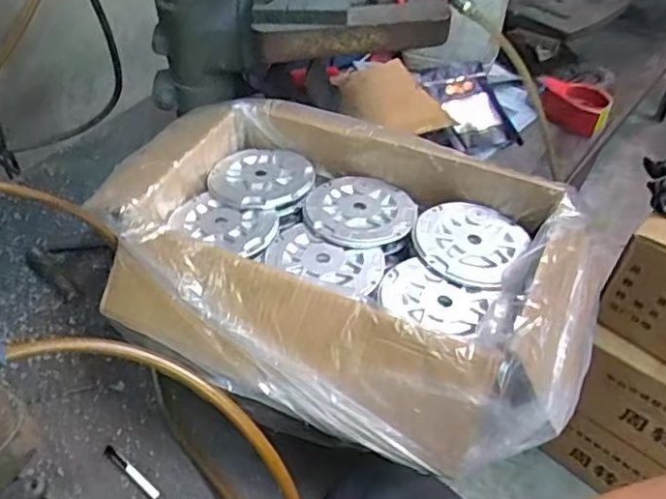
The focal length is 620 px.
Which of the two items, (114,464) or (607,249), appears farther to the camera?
(607,249)

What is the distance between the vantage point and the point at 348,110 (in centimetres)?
109.6

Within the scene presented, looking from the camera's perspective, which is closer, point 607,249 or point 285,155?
point 285,155

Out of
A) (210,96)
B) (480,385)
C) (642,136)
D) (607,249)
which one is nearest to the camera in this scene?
(480,385)

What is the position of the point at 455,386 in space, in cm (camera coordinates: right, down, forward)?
(10.9, 12.3, 56.7)

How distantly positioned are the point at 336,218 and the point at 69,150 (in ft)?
2.18

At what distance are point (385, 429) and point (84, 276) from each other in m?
0.55

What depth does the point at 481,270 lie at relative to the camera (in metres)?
0.69

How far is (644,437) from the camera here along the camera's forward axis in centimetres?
116.1

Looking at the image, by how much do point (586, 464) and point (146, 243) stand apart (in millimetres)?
1081

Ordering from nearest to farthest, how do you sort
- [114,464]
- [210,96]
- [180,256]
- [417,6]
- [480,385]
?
[480,385] < [180,256] < [114,464] < [417,6] < [210,96]

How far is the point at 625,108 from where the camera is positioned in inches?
61.98

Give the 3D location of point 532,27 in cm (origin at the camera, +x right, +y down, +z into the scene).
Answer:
(45.8, -51.1, 146.5)

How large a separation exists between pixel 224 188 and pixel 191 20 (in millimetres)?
277

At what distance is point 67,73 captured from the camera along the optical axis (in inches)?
49.90

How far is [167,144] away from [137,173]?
62mm

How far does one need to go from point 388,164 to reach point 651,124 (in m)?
1.60

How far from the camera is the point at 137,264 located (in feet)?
2.20

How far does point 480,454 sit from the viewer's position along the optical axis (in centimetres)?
57.5

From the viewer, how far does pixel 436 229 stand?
2.392 feet

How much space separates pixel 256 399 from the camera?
627 mm

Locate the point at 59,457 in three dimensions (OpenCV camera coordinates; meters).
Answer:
(-0.327, 0.249, 0.725)
